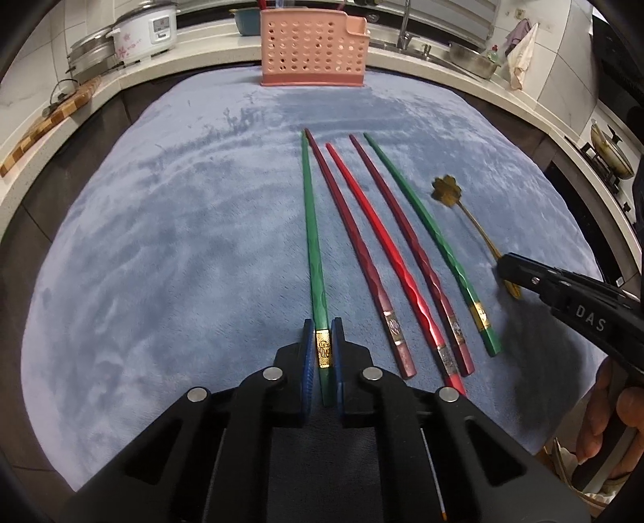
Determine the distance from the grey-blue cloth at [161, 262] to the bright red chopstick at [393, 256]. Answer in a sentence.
The estimated distance from the bright red chopstick at [393, 256] to the grey-blue cloth at [161, 262] is 15.2 cm.
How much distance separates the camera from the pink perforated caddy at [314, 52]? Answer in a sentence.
The pink perforated caddy at [314, 52] is at a depth of 29.7 cm.
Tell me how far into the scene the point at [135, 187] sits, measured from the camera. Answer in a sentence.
From the lens, the point at [135, 187] is about 17.2 cm away.
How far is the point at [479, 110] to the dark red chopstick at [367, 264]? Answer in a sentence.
Going straight from the point at [479, 110] to the dark red chopstick at [367, 264] covers 82.0 cm.
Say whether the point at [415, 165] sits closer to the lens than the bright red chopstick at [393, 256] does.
No.
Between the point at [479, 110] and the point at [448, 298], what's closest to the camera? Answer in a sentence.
For the point at [479, 110] versus the point at [448, 298], closer to the camera is the point at [448, 298].
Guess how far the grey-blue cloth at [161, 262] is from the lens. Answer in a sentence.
The grey-blue cloth at [161, 262] appears at a camera distance of 13.7 cm.
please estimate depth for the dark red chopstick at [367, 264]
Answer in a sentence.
The dark red chopstick at [367, 264] has a depth from the camera of 15.1 cm.
